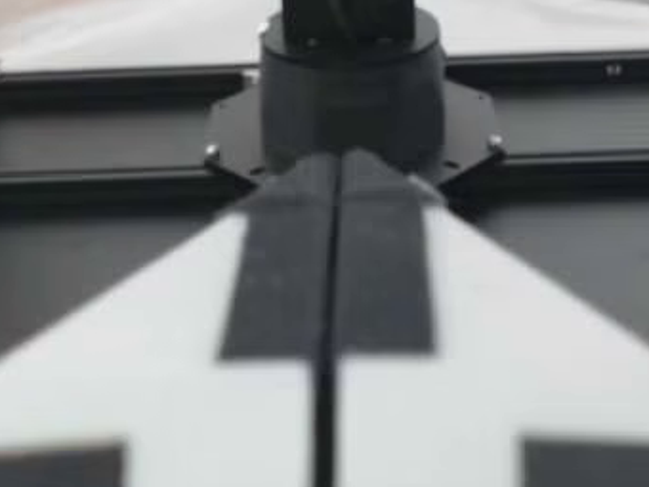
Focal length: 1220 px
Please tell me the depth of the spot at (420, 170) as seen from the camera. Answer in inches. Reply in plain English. Depth: 31.4 in.
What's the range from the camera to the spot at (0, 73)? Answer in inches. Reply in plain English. Roughly 38.8 in from the viewpoint.
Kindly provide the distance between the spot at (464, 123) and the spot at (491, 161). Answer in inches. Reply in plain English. Around 1.9 in, point to point.
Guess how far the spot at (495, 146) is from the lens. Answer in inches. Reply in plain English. About 32.5 in from the camera.
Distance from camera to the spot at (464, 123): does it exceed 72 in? no
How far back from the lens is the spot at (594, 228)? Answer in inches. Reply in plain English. It's about 30.8 in away.
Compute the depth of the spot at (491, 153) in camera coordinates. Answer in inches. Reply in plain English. I'd say 32.2 in.
